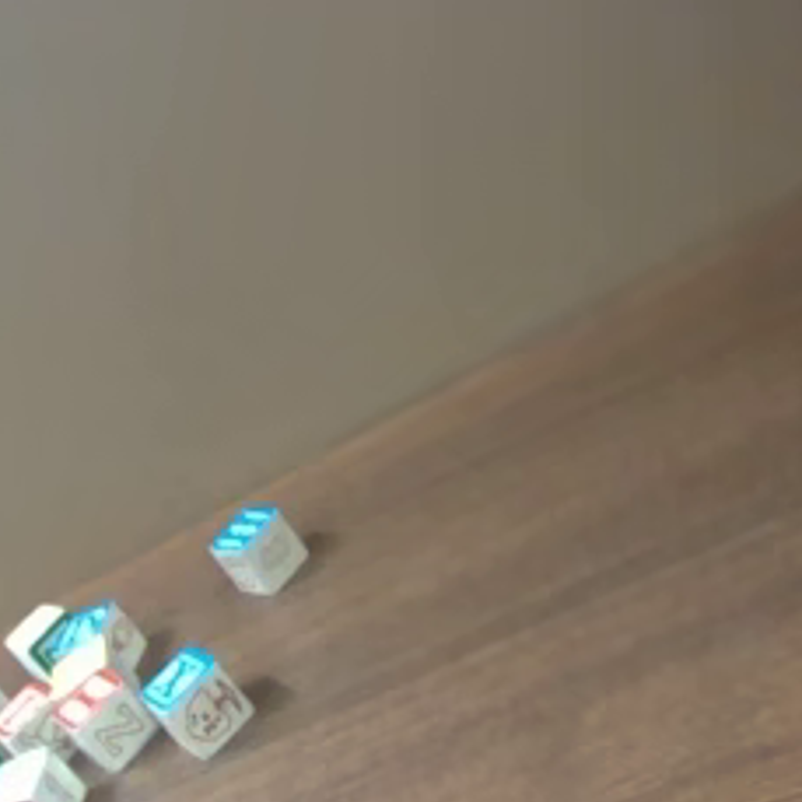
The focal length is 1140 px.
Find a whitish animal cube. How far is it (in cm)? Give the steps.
Pixel: (260, 551)
Edges: (231, 521), (290, 581)
Span in pixels = sqrt((290 - 231)^2 + (581 - 521)^2) = 84 px
Actual span ≈ 4.1 cm
Depth = focal length * actual span / span in pixels = 1140 * 4.1 / 84 = 55.6 cm
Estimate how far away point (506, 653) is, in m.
0.413
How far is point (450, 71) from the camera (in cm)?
56.3
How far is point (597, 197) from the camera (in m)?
0.590
